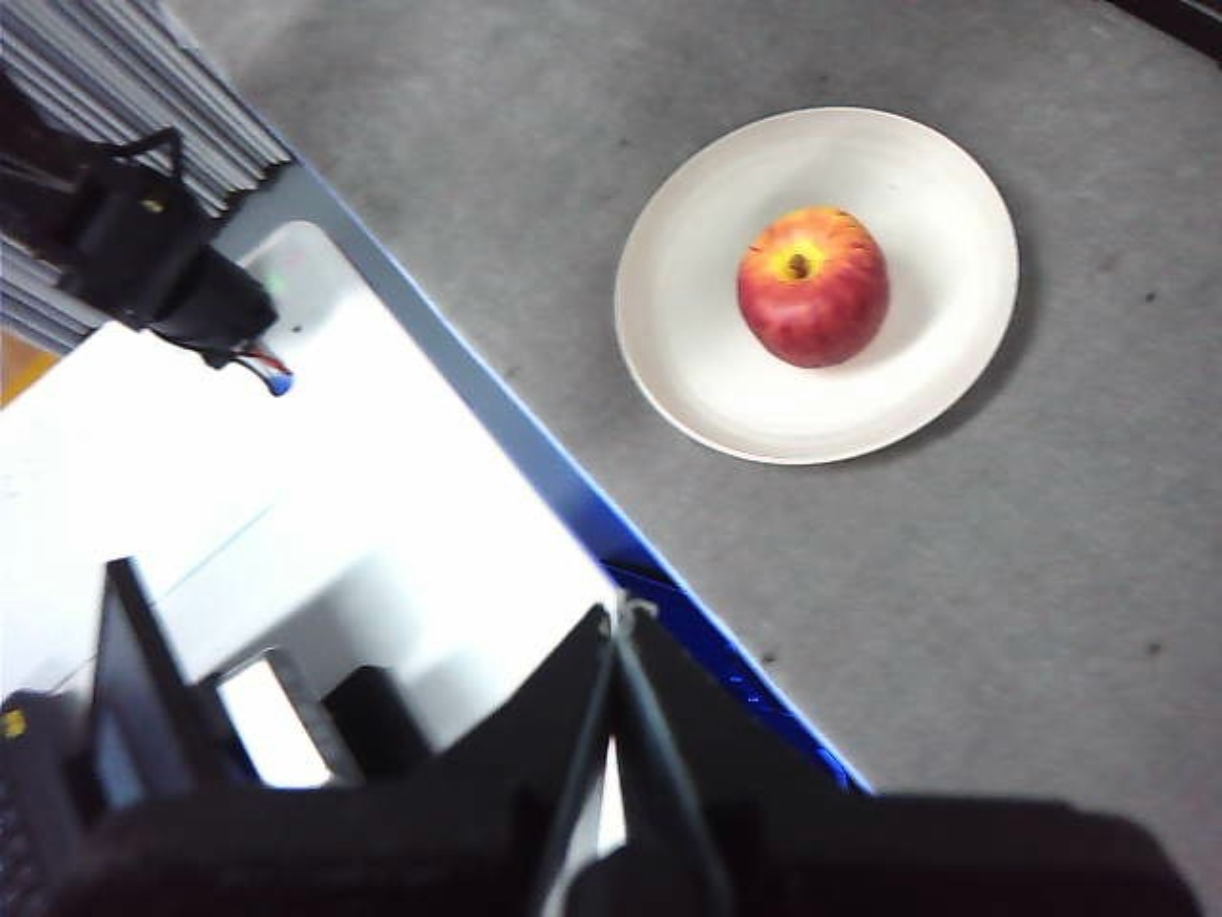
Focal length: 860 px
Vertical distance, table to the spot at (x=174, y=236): 112 millimetres.
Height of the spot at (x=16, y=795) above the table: 37 millimetres.
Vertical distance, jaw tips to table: 294 millimetres.
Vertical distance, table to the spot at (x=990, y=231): 19 millimetres.
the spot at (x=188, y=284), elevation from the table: 77 millimetres.
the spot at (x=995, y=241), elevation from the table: 20 millimetres.
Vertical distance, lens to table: 423 millimetres.
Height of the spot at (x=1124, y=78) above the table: 0 millimetres.
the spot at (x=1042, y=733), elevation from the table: 0 millimetres.
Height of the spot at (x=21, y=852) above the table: 40 millimetres.
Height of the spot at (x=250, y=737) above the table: 113 millimetres.
